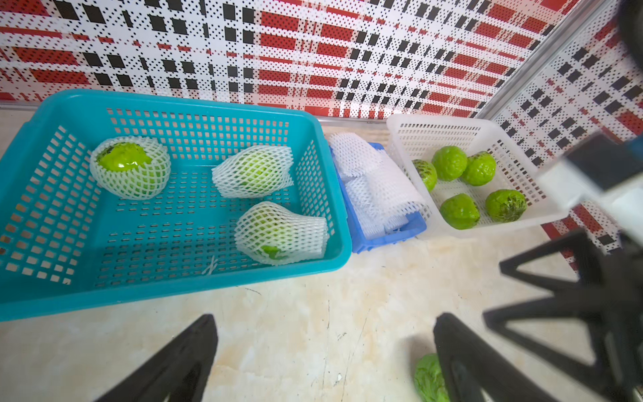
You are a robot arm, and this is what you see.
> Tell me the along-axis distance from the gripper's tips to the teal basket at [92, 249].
0.169 metres
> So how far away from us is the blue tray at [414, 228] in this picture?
0.407 metres
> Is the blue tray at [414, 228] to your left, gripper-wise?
No
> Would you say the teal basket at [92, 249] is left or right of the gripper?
Left
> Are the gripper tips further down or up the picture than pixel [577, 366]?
Up
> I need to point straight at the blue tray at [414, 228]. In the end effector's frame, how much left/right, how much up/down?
0.160 metres right, 0.140 metres down
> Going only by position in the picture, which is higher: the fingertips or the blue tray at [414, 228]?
The blue tray at [414, 228]
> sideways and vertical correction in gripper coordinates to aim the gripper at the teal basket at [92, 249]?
0.298 metres left, 0.097 metres down
